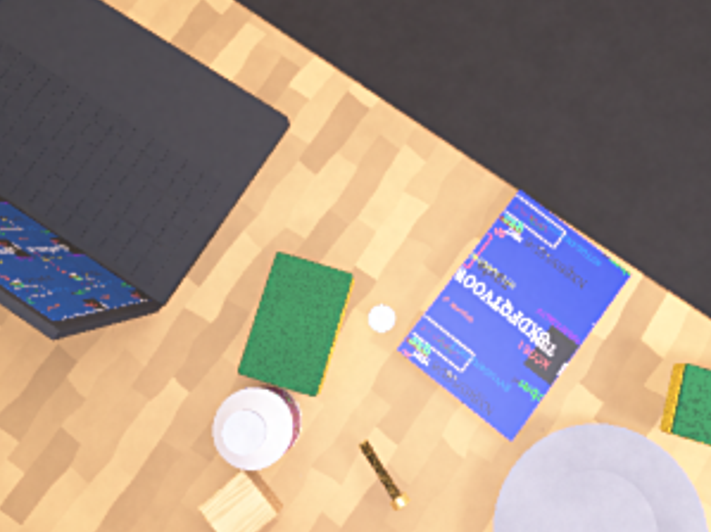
Please tell me the depth of the bottle located at x=258, y=426 as seen from the camera. (Unit: m) Return JSON.

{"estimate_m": 0.616}

What's the camera depth reading for the point at x=705, y=412 in m? Return JSON.

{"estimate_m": 0.693}

Depth estimate for the point at x=5, y=105, please. (Unit: m) Return JSON.

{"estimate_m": 0.768}

What is the depth value of the point at x=224, y=497 in m? Return JSON.

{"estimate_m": 0.690}

Find the depth of the point at x=657, y=488. (Unit: m) Return JSON.

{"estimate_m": 0.712}

What's the spatial distance between the point at x=657, y=488 and the bottle located at x=258, y=426 in m? Return JSON.

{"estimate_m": 0.341}

What's the range from the camera to the point at x=258, y=328 in m? Return JSON.

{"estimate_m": 0.709}

